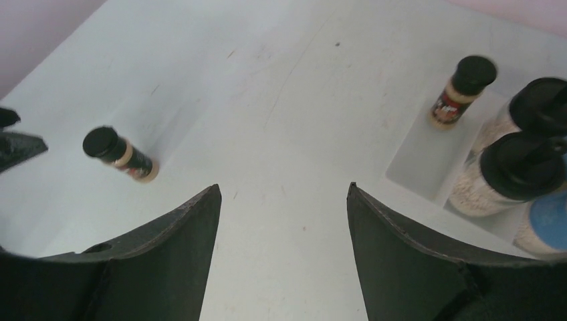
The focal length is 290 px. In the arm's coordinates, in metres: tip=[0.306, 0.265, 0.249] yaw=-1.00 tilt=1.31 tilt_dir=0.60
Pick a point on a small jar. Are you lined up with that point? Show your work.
Small jar: pixel (473, 77)
Where the gripper would land if lowered vertically: (307, 248)
Gap right in the picture ≈ 0.190 m
Gap up in the picture ≈ 0.161 m
Picture right, in the arm's axes = (cos(yaw), sin(yaw)) = (cos(-1.00), sin(-1.00)) = (0.540, -0.841)
Picture up, in the arm's axes = (-sin(yaw), cos(yaw)) = (0.841, 0.540)
Move = gap right × picture right + gap up × picture up = 0.190 × (0.540, -0.841) + 0.161 × (0.841, 0.540) = (0.238, -0.073) m
New position = tip + move = (0.306, 0.265) + (0.238, -0.073) = (0.544, 0.192) m
Length of the move = √(0.238² + (-0.073)²) = 0.249 m
Lined up (within 0.02 m)? 0.249 ≥ 0.02, so no
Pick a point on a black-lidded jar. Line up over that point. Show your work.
Black-lidded jar: pixel (107, 147)
Where the gripper would land if lowered vertically: (307, 248)
Gap right in the picture ≈ -0.219 m
Gap up in the picture ≈ 0.101 m
Picture right, in the arm's axes = (cos(yaw), sin(yaw)) = (cos(-1.00), sin(-1.00)) = (0.540, -0.841)
Picture up, in the arm's axes = (-sin(yaw), cos(yaw)) = (0.841, 0.540)
Move = gap right × picture right + gap up × picture up = -0.219 × (0.540, -0.841) + 0.101 × (0.841, 0.540) = (-0.033, 0.239) m
New position = tip + move = (0.306, 0.265) + (-0.033, 0.239) = (0.273, 0.504) m
Length of the move = √((-0.033)² + 0.239²) = 0.241 m
Already lined up (within 0.02 m)? 0.241 ≥ 0.02, so no
